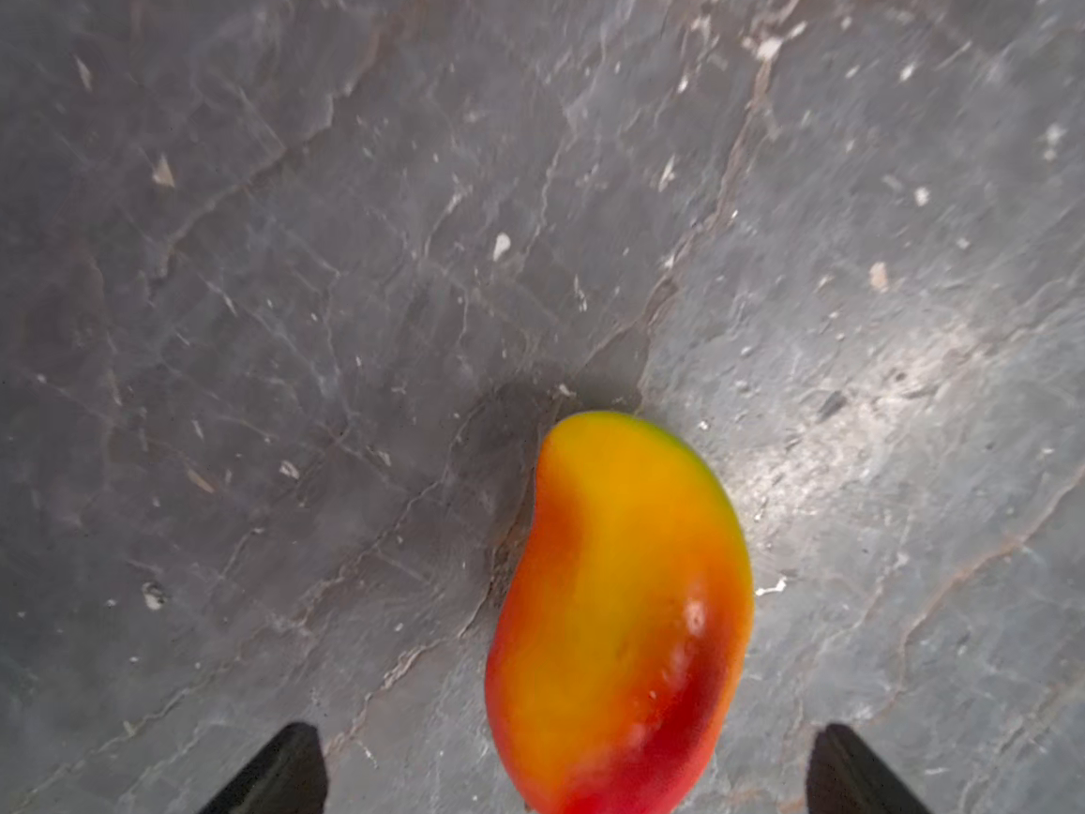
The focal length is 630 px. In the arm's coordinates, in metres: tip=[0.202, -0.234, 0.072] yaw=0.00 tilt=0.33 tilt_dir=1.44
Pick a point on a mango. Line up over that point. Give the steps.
Mango: pixel (621, 638)
Spot straight below the gripper: (550, 680)
Offset right in the picture ≈ 0.013 m
Offset up in the picture ≈ 0.008 m
Picture right, in the arm's axes = (cos(yaw), sin(yaw)) = (cos(0.00), sin(0.00)) = (1.000, 0.000)
Picture up, in the arm's axes = (-sin(yaw), cos(yaw)) = (0.000, 1.000)
Move = offset right * picture right + offset up * picture up = 0.013 * (1.000, 0.000) + 0.008 * (0.000, 1.000) = (0.013, 0.008) m
Goal = tip + move = (0.202, -0.234) + (0.013, 0.008) = (0.215, -0.226) m
Distance to move = sqrt(0.013^2 + 0.008^2) = 0.015 m
Already lined up (within 0.02 m)? 0.015 < 0.02, so yes
